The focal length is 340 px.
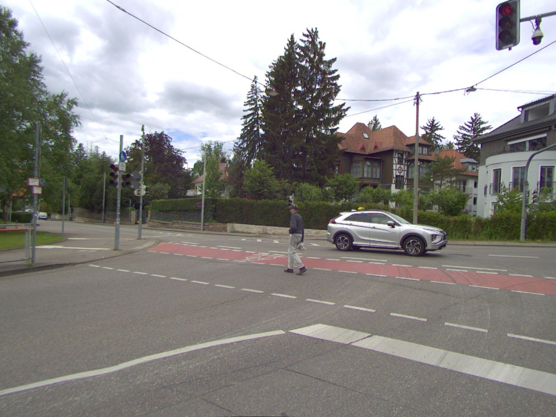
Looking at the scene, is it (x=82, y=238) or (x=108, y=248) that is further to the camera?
(x=82, y=238)

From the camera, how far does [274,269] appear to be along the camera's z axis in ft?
28.1

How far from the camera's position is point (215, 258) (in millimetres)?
10693

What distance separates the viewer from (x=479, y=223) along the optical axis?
24988 mm

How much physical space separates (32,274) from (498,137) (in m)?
43.0

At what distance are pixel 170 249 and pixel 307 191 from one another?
24294 mm

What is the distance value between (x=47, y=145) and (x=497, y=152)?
1473 inches

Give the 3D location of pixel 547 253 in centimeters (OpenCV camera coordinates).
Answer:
(994, 162, 1325)

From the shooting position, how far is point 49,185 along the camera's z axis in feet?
59.4

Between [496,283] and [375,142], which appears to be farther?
[375,142]

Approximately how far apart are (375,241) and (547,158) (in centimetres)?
2750

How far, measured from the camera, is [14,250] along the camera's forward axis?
36.0ft

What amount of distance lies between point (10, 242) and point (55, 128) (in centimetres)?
1011

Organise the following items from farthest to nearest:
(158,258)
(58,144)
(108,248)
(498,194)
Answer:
(498,194) > (58,144) > (108,248) > (158,258)

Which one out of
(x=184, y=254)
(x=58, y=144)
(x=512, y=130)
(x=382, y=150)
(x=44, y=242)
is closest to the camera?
(x=184, y=254)

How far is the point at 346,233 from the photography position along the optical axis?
46.1 feet

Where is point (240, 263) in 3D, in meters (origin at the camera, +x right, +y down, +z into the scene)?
(-1.07, 1.49, 9.64)

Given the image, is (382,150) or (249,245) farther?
(382,150)

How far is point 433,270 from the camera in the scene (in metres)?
8.87

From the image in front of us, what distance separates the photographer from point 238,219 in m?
32.7

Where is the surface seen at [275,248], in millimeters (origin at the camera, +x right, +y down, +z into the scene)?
(-131, 1517, 13518)

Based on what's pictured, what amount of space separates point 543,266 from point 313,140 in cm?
3367

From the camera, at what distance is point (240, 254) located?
38.4 feet
